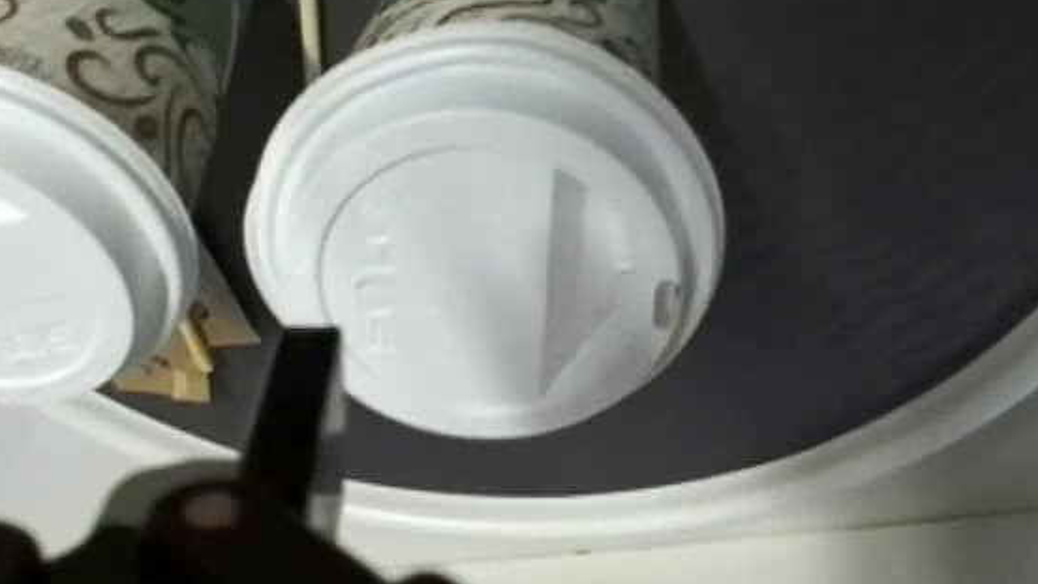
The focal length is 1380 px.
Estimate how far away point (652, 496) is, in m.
0.505
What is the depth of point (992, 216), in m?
0.391
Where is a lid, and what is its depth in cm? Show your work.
Location: (487, 207)
Edges: (338, 67), (640, 384)
Size in the image = √((640 − 338)² + (384 − 67)²) = 438 px
Physical size ≈ 8.4 cm
Distance from the camera = focal length × physical size / size in the image = 1380 × 8.4 / 438 = 26.5 cm
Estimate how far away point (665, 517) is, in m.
0.504
